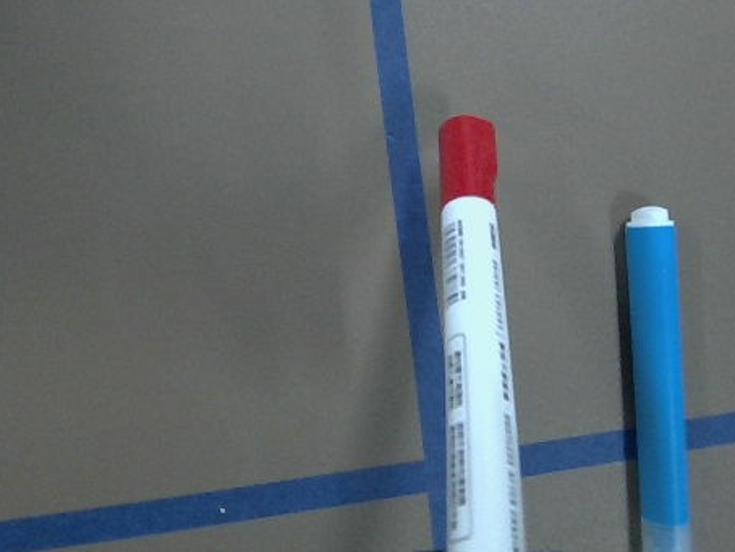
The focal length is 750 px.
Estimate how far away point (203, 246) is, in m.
0.229
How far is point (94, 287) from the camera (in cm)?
22.4
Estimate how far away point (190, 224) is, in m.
0.229
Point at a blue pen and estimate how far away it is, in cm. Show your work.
Location: (650, 229)
Opposite edges: (635, 393), (682, 391)
Size in the image = sqrt((682 - 635)^2 + (393 - 391)^2) = 47 px
Real size ≈ 1.4 cm
Depth = focal length * real size / size in the image = 750 * 1.4 / 47 = 22.3 cm
